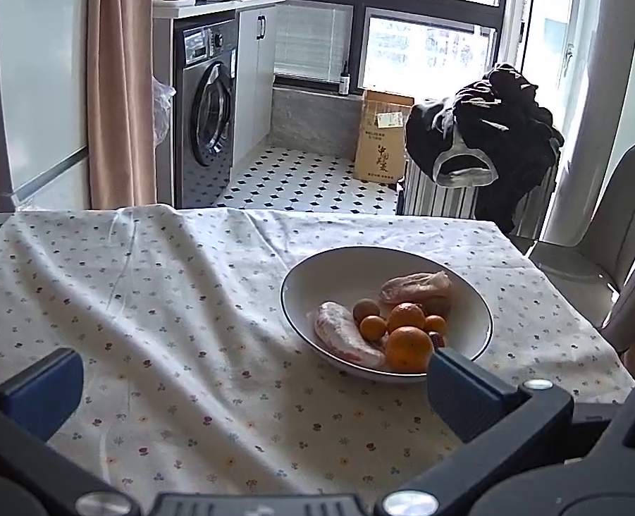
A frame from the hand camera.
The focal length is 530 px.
Verify: the spot at <484, 139> has smaller depth from the camera than the spot at <156, 488>. Reply YES or NO.
NO

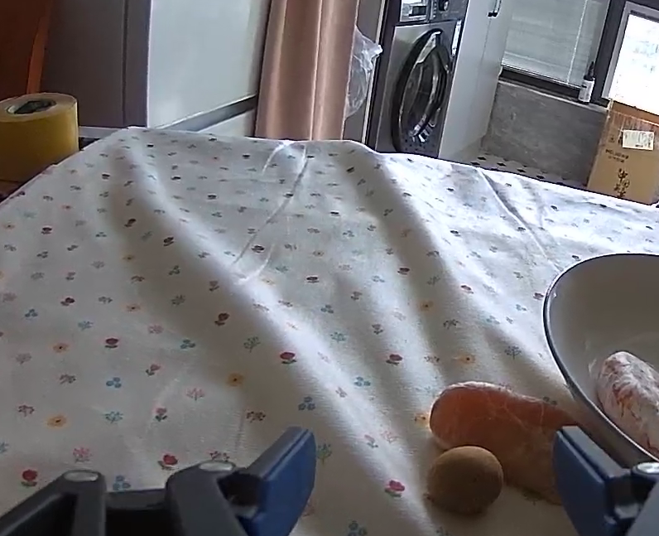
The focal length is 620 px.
Verify: the spot at <395, 533> has smaller depth from the camera than the spot at <7, 277>. Reply YES or NO.
YES

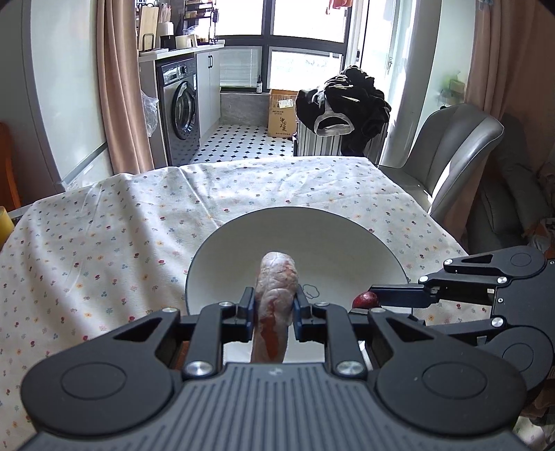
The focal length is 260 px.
Verify: the spot at <351, 181> has smaller depth from the camera than the spot at <456, 387>. Reply YES or NO.
NO

